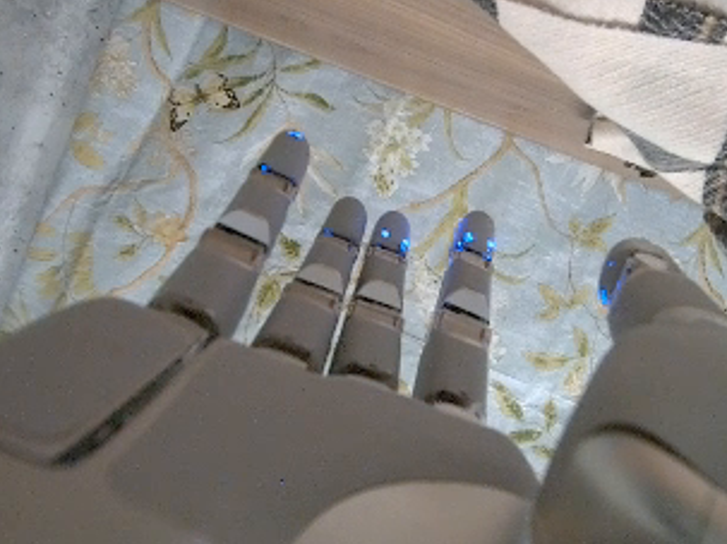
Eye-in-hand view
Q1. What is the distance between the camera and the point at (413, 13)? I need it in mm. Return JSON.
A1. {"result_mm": 404}

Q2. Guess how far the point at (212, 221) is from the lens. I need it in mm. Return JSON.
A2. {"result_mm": 622}

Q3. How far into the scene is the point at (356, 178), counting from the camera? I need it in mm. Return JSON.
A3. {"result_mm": 609}

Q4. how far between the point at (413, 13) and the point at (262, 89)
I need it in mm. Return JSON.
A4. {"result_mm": 263}

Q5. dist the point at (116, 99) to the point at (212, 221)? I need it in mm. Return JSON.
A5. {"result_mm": 171}

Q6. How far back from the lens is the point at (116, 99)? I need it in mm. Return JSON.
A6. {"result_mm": 631}

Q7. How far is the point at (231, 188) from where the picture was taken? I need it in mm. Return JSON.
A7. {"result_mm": 620}

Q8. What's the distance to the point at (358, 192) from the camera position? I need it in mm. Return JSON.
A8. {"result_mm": 608}

